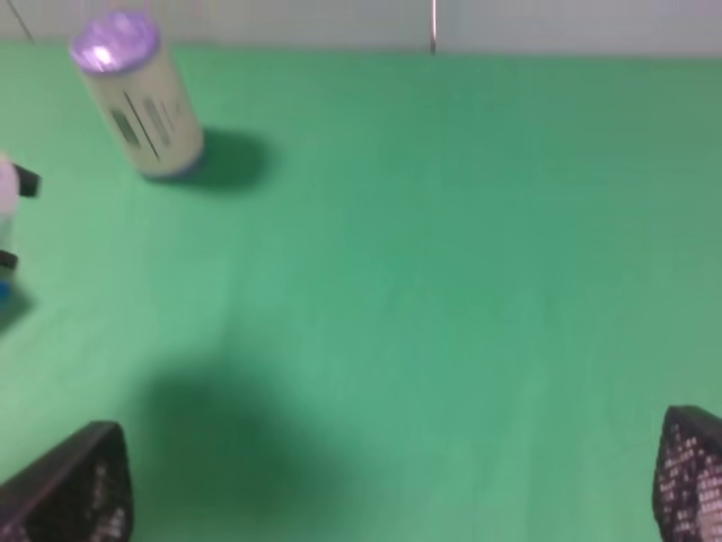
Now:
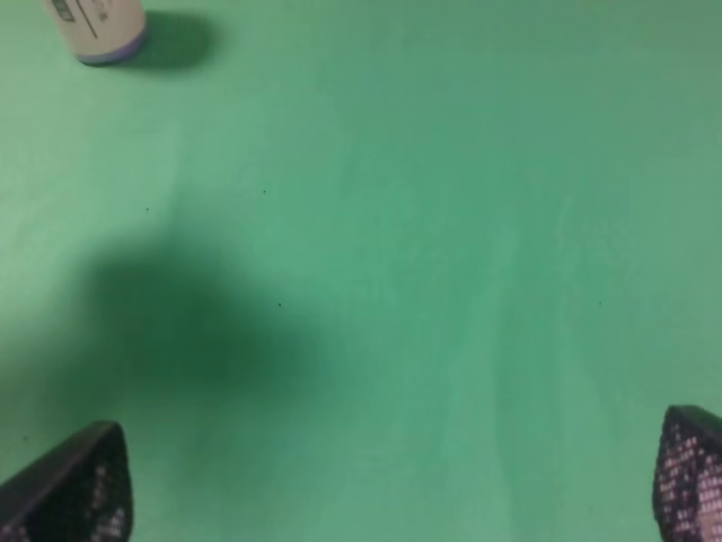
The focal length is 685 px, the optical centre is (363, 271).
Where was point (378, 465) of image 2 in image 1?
out of view
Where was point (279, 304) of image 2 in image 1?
[323, 431]
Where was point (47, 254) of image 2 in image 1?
[108, 371]
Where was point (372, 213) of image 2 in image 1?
[412, 342]
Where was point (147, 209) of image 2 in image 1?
[201, 328]
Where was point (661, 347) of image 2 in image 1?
hidden
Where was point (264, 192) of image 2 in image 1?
[310, 315]
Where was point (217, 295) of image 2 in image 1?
[265, 419]
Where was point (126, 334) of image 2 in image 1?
[180, 456]
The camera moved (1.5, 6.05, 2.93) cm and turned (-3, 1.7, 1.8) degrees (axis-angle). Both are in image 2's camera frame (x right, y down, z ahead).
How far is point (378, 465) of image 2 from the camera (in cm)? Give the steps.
Match in image 1: out of view, so can't triangulate
Depth ≈ 36.2 cm
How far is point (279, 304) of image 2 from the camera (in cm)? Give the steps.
Match in image 1: (323, 431)
Lens distortion: small
With the camera's turn undone = (323, 431) rotated by (3, -1.7, -1.8) degrees = (308, 395)
Disparity in y = 395 − 304 = 91 px
Pixels from centre = 395 − 271 = 124 px
Depth = (focal length × move down − pixels from centre × move ahead) ÷ disparity = (685 × 6.05 − 124 × 2.93) ÷ 91 = (4144.25 − 363.32) ÷ 91 = 3780.93 ÷ 91 = 41.5 cm
